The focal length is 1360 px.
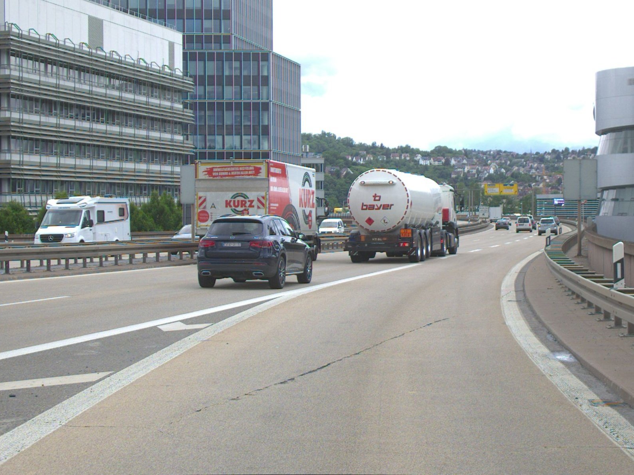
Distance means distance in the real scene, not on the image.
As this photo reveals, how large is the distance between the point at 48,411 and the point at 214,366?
3.64 meters

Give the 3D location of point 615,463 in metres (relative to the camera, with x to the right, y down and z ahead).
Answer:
(1.98, 1.49, 9.04)

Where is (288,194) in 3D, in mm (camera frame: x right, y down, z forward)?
(-961, -1427, 45805)

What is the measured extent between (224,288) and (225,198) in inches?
609

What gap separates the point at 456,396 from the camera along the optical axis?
40.6ft

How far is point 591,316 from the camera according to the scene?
2105 cm

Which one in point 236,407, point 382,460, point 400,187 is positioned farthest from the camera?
point 400,187

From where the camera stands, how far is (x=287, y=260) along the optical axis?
29.5 m

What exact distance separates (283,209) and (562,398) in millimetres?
33097

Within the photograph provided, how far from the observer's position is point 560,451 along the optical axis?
31.3ft

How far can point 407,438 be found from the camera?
9.90 metres

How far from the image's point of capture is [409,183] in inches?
1873

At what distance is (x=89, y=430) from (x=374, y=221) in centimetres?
3823

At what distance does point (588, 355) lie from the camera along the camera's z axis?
50.7 ft

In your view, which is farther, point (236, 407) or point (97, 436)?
point (236, 407)

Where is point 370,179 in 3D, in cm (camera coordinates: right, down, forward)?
(187, -201, 4781)

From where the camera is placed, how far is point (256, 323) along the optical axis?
20.1 metres

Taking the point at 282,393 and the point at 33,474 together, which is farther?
the point at 282,393

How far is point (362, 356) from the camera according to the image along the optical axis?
51.9 feet

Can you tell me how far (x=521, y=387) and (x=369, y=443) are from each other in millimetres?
3843

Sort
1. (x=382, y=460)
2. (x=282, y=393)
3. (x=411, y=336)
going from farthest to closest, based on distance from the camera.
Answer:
(x=411, y=336)
(x=282, y=393)
(x=382, y=460)

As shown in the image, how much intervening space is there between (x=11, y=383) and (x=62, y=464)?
416 cm

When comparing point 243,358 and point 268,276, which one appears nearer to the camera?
point 243,358
